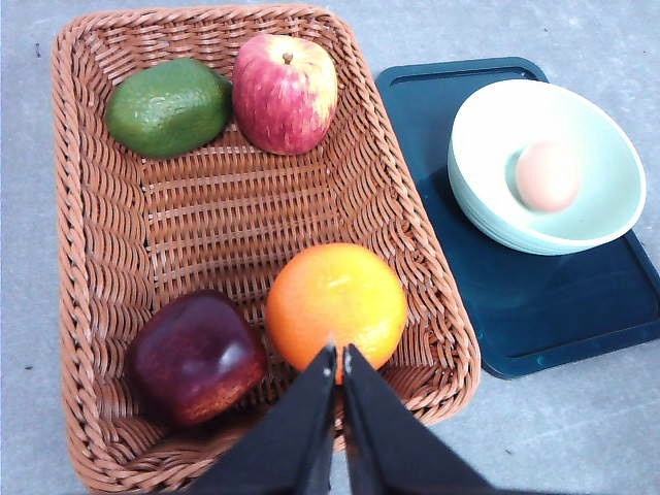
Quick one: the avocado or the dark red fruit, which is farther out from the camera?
It would be the avocado.
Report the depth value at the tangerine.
Maybe 23.8 cm.
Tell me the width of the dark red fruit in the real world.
6.1 cm, roughly.
